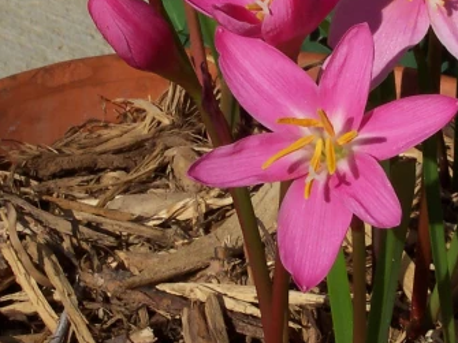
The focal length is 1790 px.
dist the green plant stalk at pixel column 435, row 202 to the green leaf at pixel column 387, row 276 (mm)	49
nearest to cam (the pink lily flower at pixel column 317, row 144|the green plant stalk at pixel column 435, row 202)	pink lily flower
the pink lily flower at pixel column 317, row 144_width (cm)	7.3
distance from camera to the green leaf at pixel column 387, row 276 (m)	0.543
